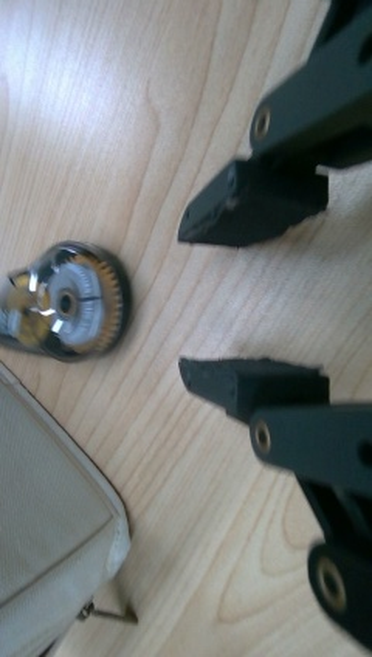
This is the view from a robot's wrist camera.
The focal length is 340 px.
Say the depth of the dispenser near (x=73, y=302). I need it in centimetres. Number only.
12.5
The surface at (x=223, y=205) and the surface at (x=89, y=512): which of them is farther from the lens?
surface at (x=89, y=512)
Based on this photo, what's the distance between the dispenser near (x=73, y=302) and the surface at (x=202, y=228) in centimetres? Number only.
6.4
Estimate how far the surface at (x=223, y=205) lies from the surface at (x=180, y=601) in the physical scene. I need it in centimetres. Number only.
14.9
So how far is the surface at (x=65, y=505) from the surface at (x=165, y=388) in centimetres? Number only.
5.7
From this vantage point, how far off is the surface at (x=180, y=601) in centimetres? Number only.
13.3
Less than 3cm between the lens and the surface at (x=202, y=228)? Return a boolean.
False
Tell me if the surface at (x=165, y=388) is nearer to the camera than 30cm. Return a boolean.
True
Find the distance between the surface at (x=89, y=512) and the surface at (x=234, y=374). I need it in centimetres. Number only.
9.8
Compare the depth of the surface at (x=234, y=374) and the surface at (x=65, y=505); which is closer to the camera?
surface at (x=234, y=374)
